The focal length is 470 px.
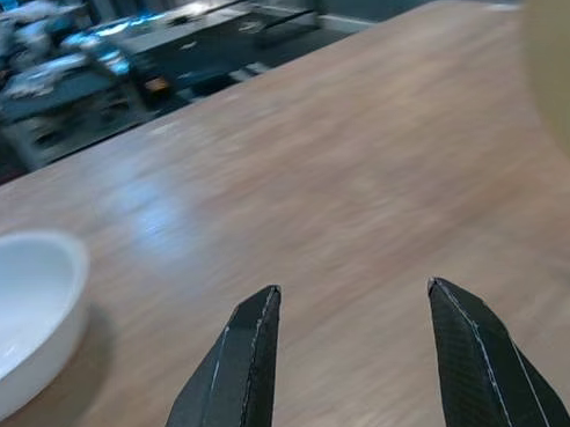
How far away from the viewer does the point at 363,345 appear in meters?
0.238

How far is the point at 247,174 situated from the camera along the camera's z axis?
1.393 ft

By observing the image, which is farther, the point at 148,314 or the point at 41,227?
the point at 41,227

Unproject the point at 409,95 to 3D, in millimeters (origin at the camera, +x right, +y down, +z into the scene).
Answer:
(132, -125, 494)

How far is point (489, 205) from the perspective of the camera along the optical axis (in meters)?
0.306

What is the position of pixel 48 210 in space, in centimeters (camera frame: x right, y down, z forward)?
(-22.3, -0.3, 45.8)

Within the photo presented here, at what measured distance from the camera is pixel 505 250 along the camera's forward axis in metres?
0.265

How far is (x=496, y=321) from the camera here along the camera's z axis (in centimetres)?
8.4

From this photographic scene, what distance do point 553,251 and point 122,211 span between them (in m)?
0.339

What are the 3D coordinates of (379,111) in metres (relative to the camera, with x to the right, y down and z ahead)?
(0.096, -0.104, 0.476)

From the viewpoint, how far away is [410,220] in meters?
0.316

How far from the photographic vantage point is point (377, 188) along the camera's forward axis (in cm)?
36.0

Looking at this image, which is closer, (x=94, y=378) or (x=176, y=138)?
(x=94, y=378)

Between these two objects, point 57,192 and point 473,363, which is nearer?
point 473,363

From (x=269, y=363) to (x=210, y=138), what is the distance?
0.444 meters

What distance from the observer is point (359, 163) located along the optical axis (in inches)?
15.67

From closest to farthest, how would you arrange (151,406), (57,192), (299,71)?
1. (151,406)
2. (57,192)
3. (299,71)

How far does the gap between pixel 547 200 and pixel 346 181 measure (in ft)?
0.487

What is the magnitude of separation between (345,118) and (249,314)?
41.4cm

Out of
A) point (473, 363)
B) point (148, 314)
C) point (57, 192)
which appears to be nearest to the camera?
point (473, 363)

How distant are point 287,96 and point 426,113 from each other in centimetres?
18.5

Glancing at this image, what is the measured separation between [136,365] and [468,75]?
0.435 metres

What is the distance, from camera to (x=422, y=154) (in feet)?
1.272
